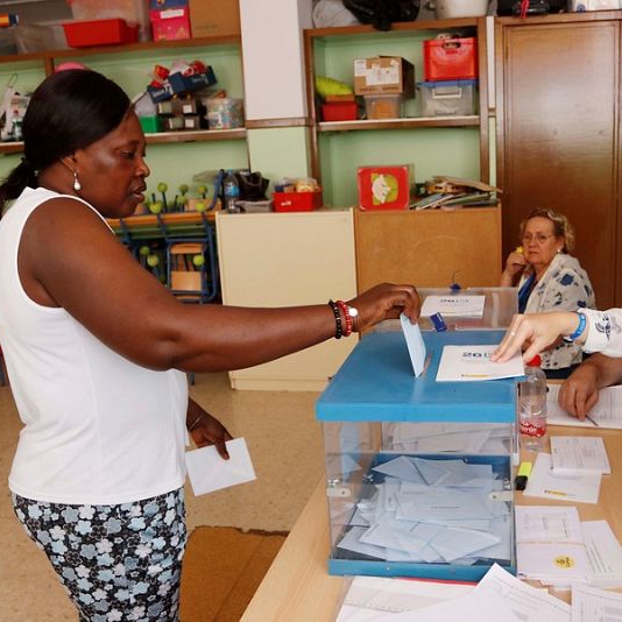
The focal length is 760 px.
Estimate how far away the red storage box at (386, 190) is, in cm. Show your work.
Edges: (357, 186), (410, 186)
True span ≈ 29.2 cm
Apparent span = 410 − 357 = 53 px
Distance = focal length × true span ÷ apparent span = 760 × 29.2 ÷ 53 = 418.7 cm
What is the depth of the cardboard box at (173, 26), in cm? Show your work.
Edges: (150, 23), (190, 23)
True span ≈ 23.8 cm
Apparent span = 190 − 150 = 40 px
Distance = focal length × true span ÷ apparent span = 760 × 23.8 ÷ 40 = 452.2 cm
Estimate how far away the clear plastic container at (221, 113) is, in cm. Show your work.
Edges: (205, 113), (243, 113)
True span ≈ 23.3 cm
Apparent span = 243 − 205 = 38 px
Distance = focal length × true span ÷ apparent span = 760 × 23.3 ÷ 38 = 466.0 cm
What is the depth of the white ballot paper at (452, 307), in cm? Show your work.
Edges: (422, 305), (484, 306)
True span ≈ 16.5 cm
Apparent span = √((484 − 422)² + (306 − 305)²) = 62 px
Distance = focal length × true span ÷ apparent span = 760 × 16.5 ÷ 62 = 202.3 cm
